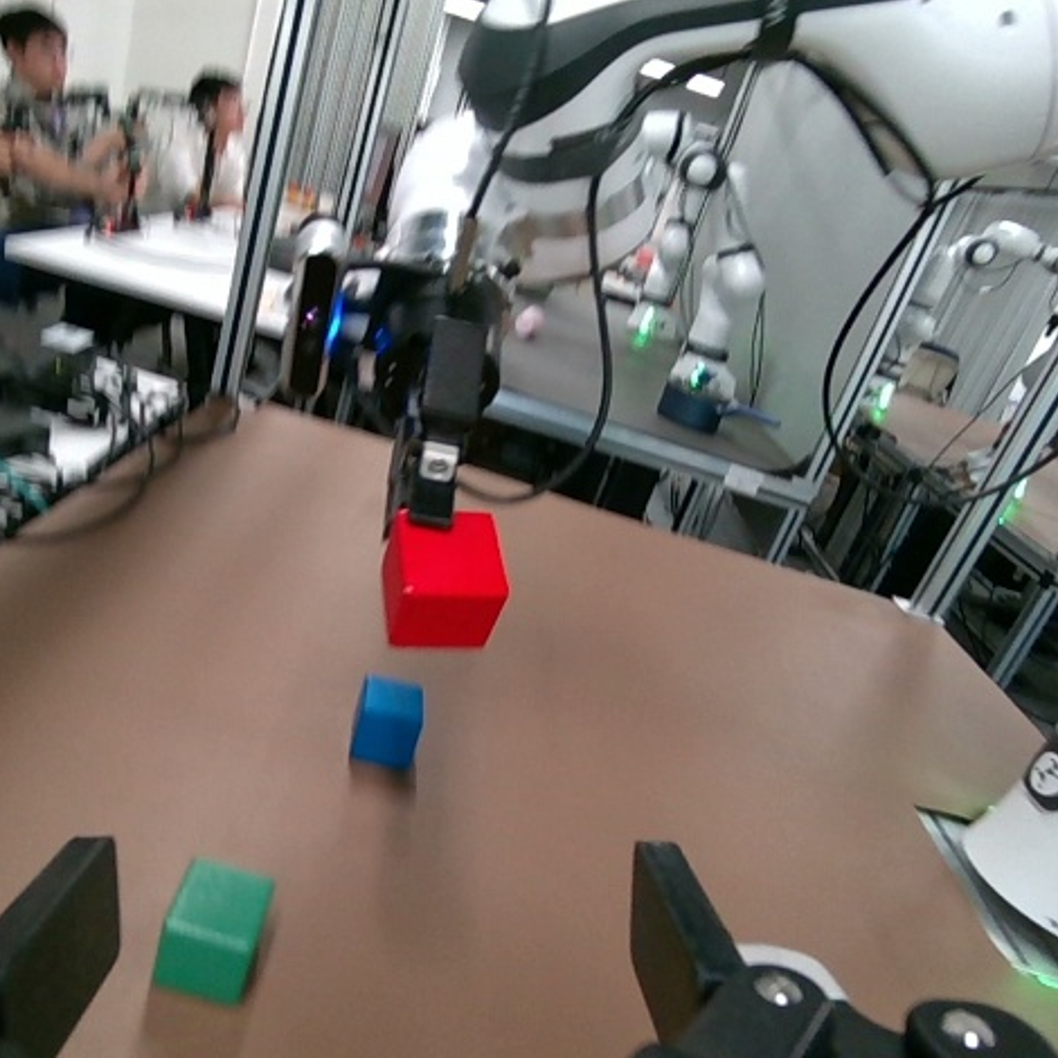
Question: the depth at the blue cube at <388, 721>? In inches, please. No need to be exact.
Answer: 27 in

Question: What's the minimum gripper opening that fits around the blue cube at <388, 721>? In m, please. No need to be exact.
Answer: 0.05 m

